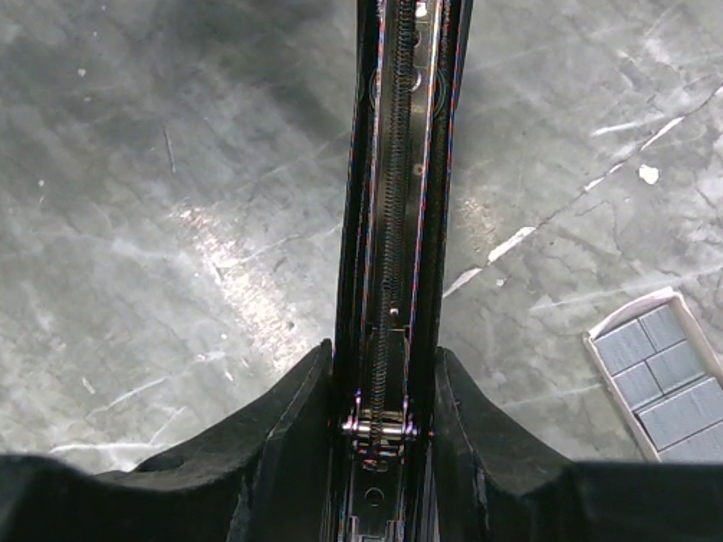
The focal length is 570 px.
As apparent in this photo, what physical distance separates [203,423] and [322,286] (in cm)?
6.3

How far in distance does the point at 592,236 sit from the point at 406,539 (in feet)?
0.373

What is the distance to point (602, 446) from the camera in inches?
6.91

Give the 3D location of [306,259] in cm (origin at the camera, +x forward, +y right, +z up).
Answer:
(20.0, -1.9, 0.4)

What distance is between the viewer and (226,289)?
203mm

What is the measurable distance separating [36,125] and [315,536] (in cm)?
19.5

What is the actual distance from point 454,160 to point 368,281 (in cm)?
8.5

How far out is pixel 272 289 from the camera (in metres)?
0.201

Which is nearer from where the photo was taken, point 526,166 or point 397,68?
point 397,68

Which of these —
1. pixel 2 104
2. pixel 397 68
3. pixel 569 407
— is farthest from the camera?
pixel 2 104

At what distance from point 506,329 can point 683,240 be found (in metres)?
0.065

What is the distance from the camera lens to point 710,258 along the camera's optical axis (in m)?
0.177

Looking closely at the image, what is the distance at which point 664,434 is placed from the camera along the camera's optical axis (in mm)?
162

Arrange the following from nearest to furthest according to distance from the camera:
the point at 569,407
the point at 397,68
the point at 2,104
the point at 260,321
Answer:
the point at 397,68, the point at 569,407, the point at 260,321, the point at 2,104

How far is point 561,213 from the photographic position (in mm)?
186

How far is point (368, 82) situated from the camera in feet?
0.399

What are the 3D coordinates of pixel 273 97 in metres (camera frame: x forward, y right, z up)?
(0.209, -0.031, 0.062)

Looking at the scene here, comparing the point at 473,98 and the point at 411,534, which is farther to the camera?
the point at 473,98

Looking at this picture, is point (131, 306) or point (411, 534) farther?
point (131, 306)

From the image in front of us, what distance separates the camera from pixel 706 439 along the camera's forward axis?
16.0 cm

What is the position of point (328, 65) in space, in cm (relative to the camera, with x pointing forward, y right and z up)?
(20.7, -1.2, 7.3)

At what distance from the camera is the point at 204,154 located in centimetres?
21.1

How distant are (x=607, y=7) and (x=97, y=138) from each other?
190 millimetres
